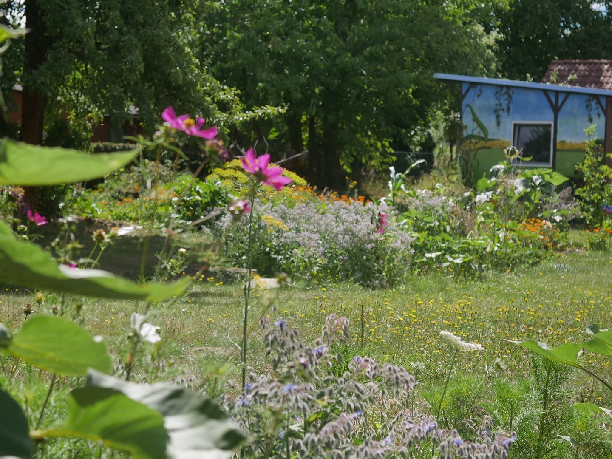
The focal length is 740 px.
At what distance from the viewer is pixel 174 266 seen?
2.46 m

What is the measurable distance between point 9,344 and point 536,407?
111 inches

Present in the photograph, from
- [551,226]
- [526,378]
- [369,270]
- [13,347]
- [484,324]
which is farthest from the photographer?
[551,226]

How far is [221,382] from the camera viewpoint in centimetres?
204

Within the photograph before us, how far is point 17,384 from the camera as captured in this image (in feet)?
6.71

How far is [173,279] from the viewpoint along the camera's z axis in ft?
12.4

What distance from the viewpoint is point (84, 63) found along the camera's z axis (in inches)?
420

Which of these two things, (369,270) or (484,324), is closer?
(484,324)

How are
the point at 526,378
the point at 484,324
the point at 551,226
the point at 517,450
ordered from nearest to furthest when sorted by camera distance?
the point at 517,450 → the point at 526,378 → the point at 484,324 → the point at 551,226

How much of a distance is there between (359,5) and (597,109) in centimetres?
758

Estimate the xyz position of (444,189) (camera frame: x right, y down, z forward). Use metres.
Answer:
(2.52, -0.72, 13.48)

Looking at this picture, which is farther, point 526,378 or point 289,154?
point 289,154

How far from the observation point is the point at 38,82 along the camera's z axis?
990cm

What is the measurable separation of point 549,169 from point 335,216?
6.97 m

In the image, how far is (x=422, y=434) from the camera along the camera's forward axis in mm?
2441

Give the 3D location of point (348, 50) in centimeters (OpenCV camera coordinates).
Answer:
(126, -533, 2198)

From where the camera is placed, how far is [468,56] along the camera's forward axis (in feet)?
87.2

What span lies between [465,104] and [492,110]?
2.23ft

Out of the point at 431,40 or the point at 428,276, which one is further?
the point at 431,40

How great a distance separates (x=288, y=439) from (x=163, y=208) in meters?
8.31

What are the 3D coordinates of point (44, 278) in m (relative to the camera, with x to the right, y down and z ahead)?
(-0.20, 0.04, 0.57)

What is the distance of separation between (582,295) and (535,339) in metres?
2.71

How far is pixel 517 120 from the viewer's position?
1845cm
